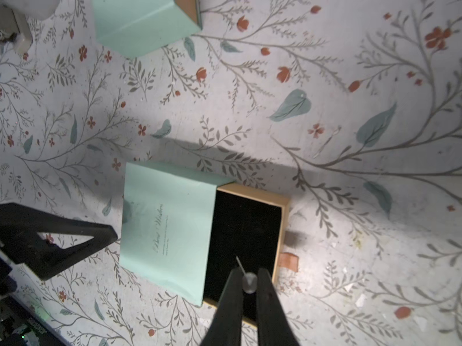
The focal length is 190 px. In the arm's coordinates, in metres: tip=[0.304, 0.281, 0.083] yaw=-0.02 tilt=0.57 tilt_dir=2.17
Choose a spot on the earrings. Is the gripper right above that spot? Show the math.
Earrings: at (249, 281)
Spot straight below the gripper: (274, 248)
Error right in the picture: about 0.002 m
Error up in the picture: about 0.006 m (measured parallel to the ground, though from here the point appears below the landing spot)
Picture right, in the arm's axes = (cos(yaw), sin(yaw)) = (cos(-0.02), sin(-0.02)) = (1.000, -0.020)
Picture up, in the arm's axes = (-sin(yaw), cos(yaw)) = (0.020, 1.000)
Move = error right * picture right + error up * picture up = 0.002 * (1.000, -0.020) + 0.006 * (0.020, 1.000) = (0.002, 0.006) m
Goal = tip + move = (0.304, 0.281) + (0.002, 0.006) = (0.306, 0.287) m
Length of the move = sqrt(0.002^2 + 0.006^2) = 0.006 m
Lined up (within 0.02 m)? 0.006 < 0.02, so yes
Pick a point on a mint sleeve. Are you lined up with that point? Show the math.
Mint sleeve: at (166, 221)
Spot straight below the gripper: (274, 248)
Error right in the picture: about -0.086 m
Error up in the picture: about 0.010 m
Picture right, in the arm's axes = (cos(yaw), sin(yaw)) = (cos(-0.02), sin(-0.02)) = (1.000, -0.020)
Picture up, in the arm's axes = (-sin(yaw), cos(yaw)) = (0.020, 1.000)
Move = error right * picture right + error up * picture up = -0.086 * (1.000, -0.020) + 0.010 * (0.020, 1.000) = (-0.086, 0.012) m
Goal = tip + move = (0.304, 0.281) + (-0.086, 0.012) = (0.218, 0.293) m
Length of the move = sqrt((-0.086)^2 + 0.012^2) = 0.087 m
Lined up (within 0.02 m)? 0.087 >= 0.02, so no
